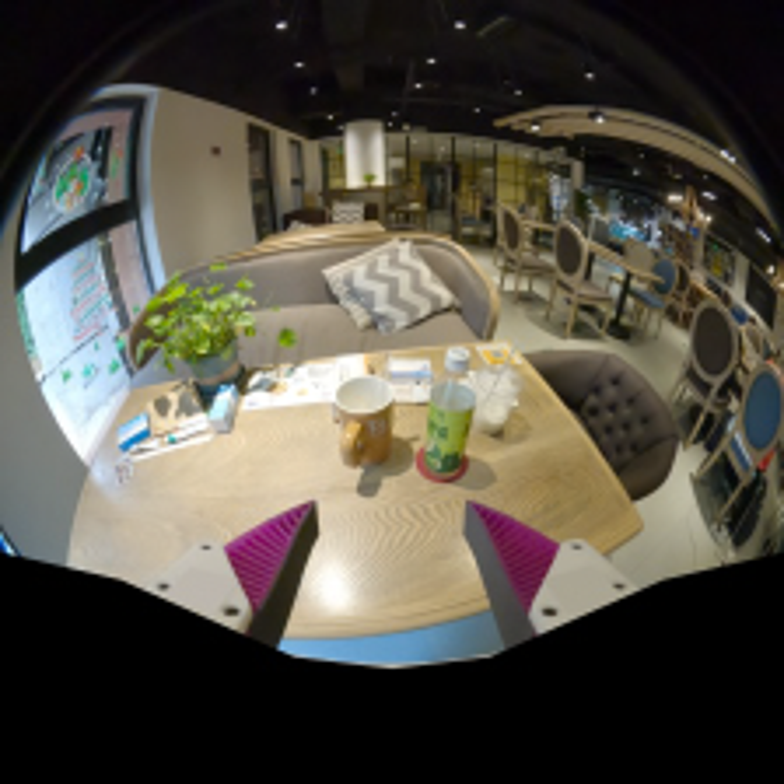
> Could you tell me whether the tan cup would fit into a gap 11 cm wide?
yes
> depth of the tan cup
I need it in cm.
43.3 cm
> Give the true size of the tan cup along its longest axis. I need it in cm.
13.7 cm
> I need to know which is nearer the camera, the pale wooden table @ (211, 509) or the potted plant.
the pale wooden table
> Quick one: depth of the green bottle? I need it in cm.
41.9 cm
